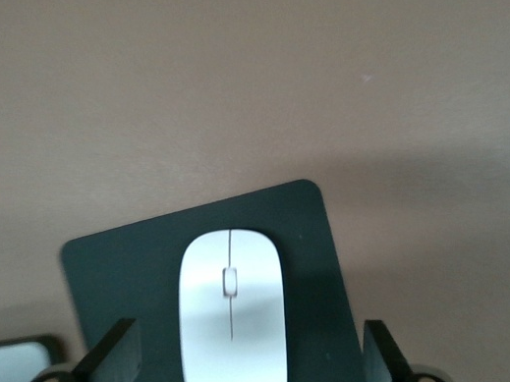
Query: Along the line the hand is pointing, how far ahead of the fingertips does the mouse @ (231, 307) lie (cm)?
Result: Approx. 3.7 centimeters
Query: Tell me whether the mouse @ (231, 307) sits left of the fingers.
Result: Yes
